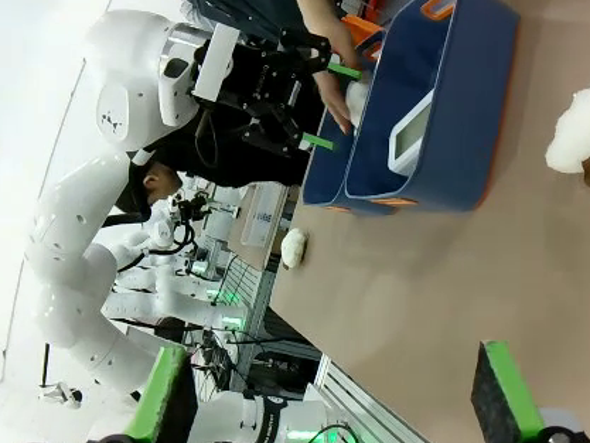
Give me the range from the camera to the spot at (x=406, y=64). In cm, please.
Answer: 69.9 centimeters
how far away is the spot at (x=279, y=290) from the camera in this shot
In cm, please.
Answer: 120.2 centimeters
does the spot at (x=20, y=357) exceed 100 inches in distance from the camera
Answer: yep
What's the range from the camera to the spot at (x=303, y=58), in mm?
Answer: 556 millimeters
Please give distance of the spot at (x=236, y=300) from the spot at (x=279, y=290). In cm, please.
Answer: 136.9 centimeters
